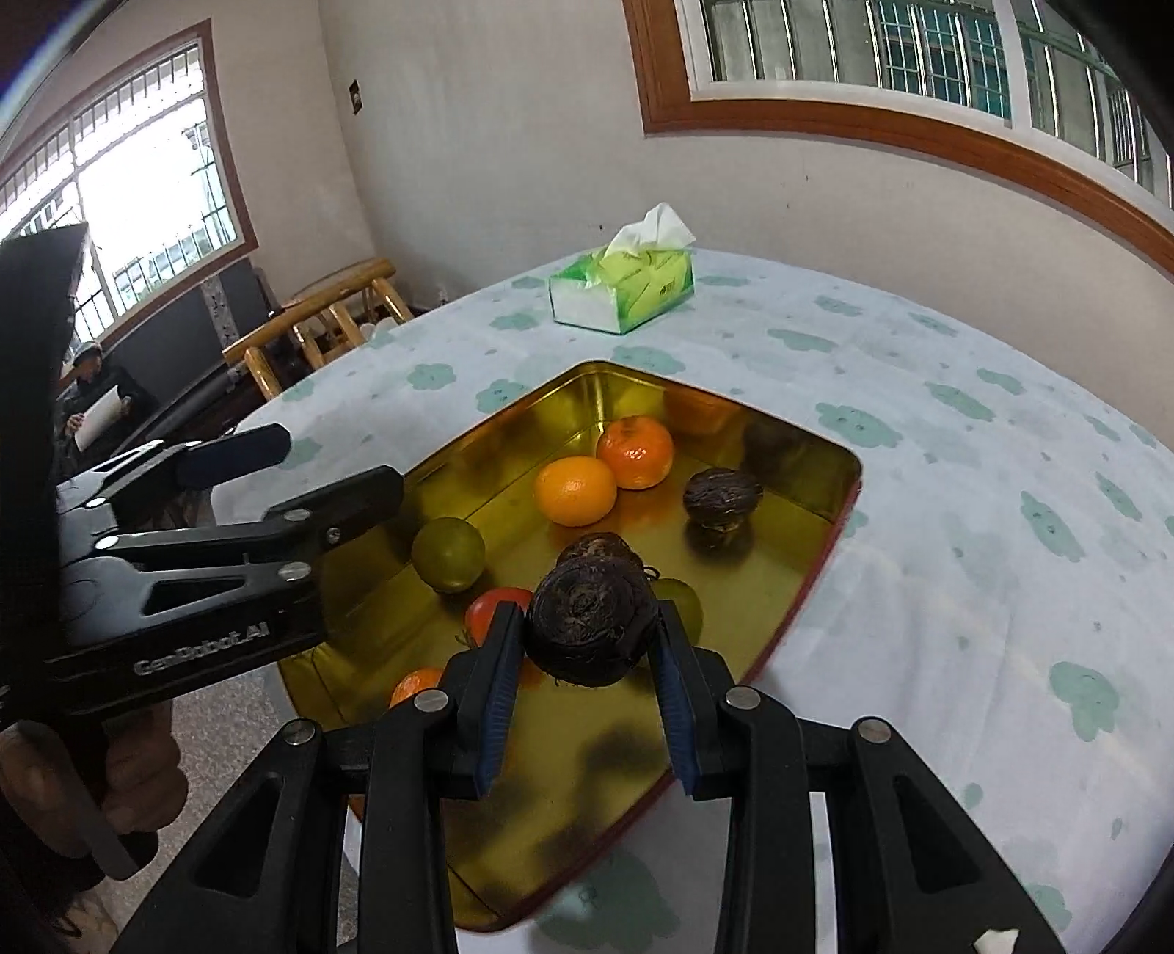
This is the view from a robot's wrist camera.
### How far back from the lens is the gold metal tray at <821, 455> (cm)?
19.3 centimeters from the camera.

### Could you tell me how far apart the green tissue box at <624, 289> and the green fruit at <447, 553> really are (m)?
Estimated: 0.300 meters.

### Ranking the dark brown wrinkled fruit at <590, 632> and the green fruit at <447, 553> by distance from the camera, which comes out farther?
The more distant is the green fruit.

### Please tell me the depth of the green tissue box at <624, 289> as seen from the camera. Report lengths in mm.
Its depth is about 382 millimeters.

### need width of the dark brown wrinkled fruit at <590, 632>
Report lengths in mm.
Close to 33 millimeters.

